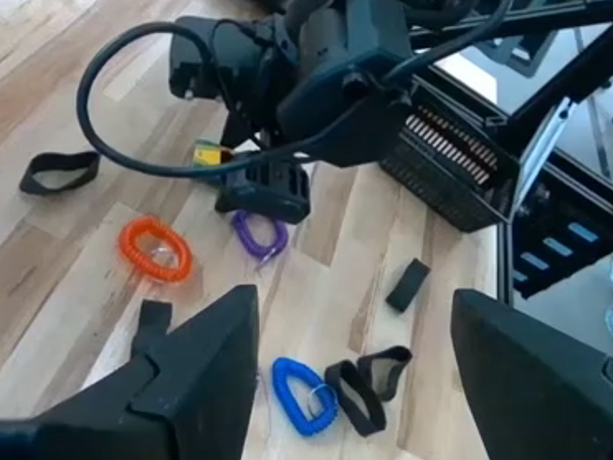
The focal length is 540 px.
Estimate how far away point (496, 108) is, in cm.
74.7
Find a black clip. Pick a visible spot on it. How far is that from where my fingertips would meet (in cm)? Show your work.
Where the fingertips would meet: pixel (353, 317), depth ≈ 11.0 cm
Black clip: pixel (365, 384), depth ≈ 39.5 cm
Ahead = object depth - fingertip depth = 39.5 - 11.0 = 28.5 cm
Right of the fingertips ≈ 3.5 cm
Down from the fingertips ≈ 9.9 cm
Distance = √(ahead² + right² + down²) = √(28.5² + 3.5² + 9.9²) = 30.4 cm
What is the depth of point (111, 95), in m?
0.451
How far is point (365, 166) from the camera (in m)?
0.562
